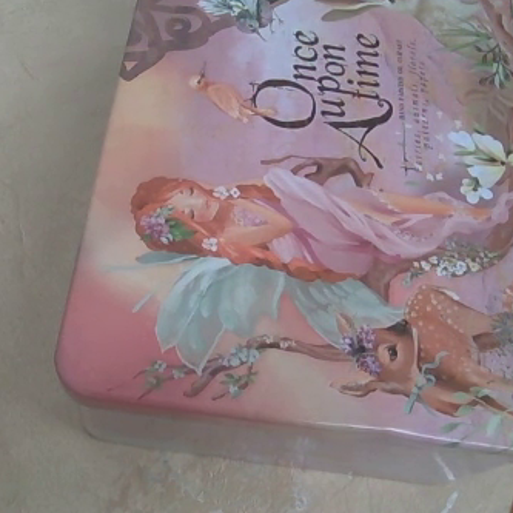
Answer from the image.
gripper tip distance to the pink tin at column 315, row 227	0.150 metres
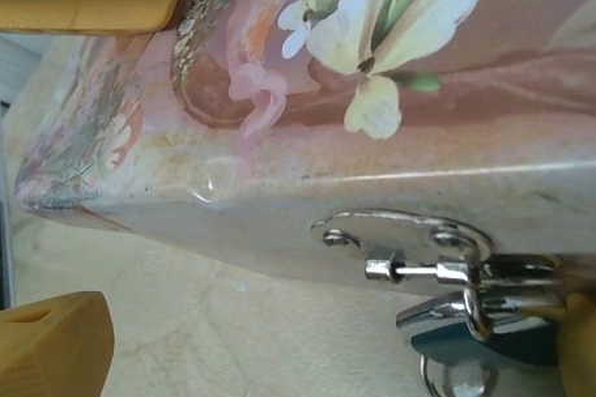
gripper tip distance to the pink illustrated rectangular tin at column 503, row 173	0.060 metres
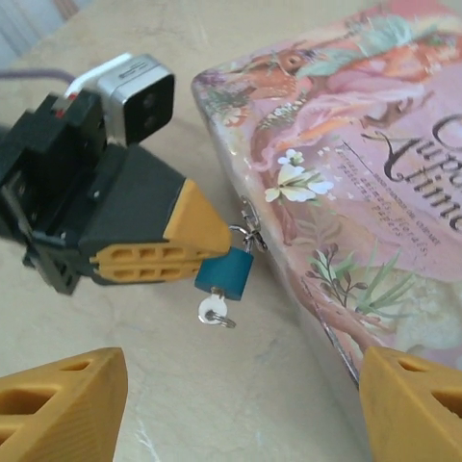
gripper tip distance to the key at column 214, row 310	0.085 metres
